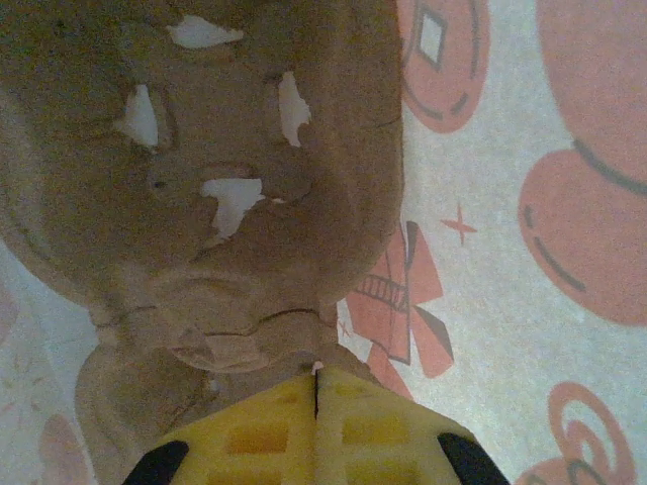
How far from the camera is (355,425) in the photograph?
7.0 centimetres

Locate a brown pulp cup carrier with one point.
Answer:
(223, 182)

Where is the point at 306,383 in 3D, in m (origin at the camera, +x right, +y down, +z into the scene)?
(-0.002, 0.029, 0.083)

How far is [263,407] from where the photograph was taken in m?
0.073

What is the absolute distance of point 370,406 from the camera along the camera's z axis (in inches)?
2.86

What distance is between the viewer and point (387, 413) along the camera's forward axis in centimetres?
7.1

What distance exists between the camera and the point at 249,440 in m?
0.070

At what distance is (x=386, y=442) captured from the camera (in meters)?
0.070

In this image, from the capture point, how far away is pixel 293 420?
0.228 feet

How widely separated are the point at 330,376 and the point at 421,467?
31 millimetres

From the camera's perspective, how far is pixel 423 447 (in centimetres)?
6.0

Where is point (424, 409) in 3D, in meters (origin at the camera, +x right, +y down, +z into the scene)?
(0.019, 0.029, 0.070)
